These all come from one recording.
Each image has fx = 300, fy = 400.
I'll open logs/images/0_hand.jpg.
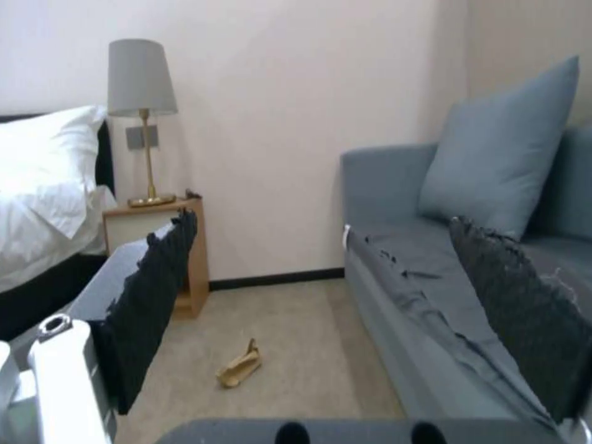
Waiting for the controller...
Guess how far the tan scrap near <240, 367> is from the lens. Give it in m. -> 1.08 m.
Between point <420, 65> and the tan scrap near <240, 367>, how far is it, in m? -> 1.56 m.
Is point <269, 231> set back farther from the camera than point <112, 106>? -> Yes.
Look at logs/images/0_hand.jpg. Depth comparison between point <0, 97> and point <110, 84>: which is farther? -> Point <0, 97>.
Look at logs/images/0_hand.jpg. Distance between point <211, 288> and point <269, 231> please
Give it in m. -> 0.44 m.
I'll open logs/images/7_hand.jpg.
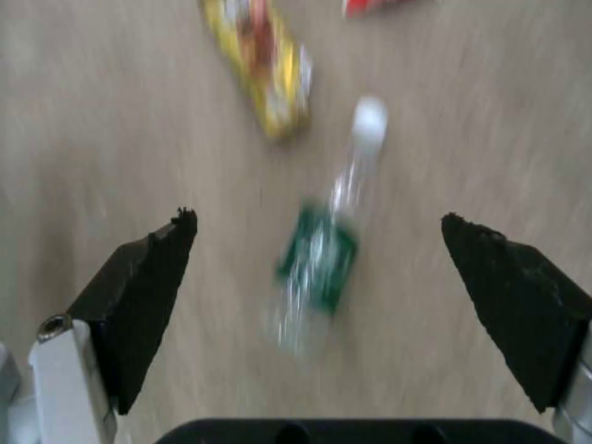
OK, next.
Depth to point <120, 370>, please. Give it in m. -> 0.07 m.
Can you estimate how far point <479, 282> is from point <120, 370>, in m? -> 0.11 m.
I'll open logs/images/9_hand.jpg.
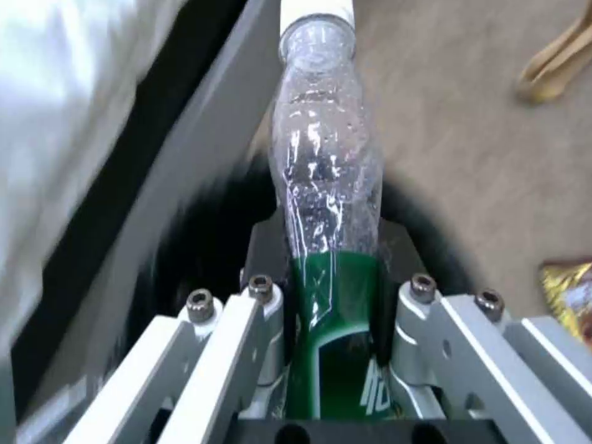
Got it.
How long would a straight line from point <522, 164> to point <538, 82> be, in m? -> 0.13 m.
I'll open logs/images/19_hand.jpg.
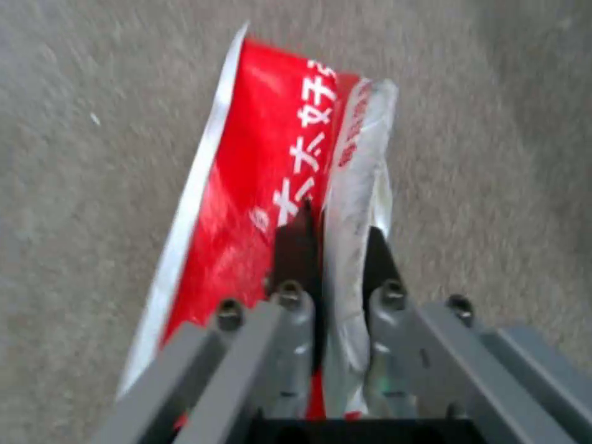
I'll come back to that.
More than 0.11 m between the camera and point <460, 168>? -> Yes.
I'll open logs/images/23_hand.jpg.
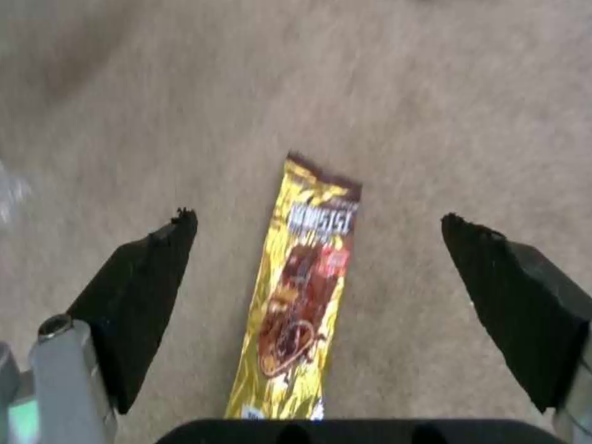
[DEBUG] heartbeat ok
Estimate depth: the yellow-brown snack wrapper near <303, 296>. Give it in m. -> 0.25 m.
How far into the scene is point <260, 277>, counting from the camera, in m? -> 0.24 m.
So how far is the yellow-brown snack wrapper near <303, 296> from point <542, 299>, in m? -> 0.18 m.
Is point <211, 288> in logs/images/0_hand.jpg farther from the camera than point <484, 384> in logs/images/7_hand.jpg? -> Yes.
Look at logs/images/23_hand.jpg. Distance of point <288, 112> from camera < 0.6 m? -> Yes.
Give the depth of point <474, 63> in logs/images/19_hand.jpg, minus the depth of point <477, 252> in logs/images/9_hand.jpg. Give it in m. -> -0.30 m.
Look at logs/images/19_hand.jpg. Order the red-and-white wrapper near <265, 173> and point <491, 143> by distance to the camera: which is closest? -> The red-and-white wrapper near <265, 173>.
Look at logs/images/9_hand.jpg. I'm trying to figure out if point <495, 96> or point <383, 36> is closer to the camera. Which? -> Point <495, 96>.
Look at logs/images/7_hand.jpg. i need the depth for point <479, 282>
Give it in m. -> 0.10 m.
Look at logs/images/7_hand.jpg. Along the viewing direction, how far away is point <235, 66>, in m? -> 0.37 m.
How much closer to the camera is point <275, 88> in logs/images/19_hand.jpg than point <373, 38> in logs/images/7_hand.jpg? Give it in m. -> 0.19 m.
